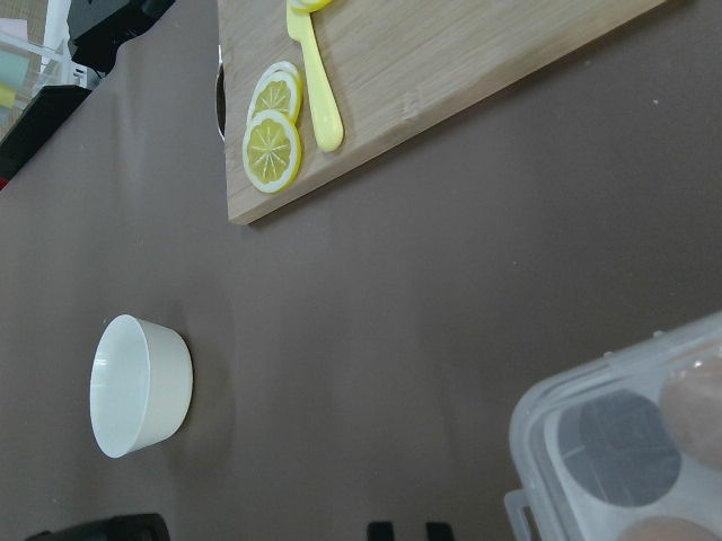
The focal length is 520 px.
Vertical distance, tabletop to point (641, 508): 29 mm
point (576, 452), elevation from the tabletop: 28 mm
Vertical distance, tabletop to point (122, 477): 0 mm
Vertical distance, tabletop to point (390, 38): 18 mm
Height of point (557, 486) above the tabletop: 30 mm
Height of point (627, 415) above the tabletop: 28 mm
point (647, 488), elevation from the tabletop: 28 mm
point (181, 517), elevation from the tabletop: 0 mm
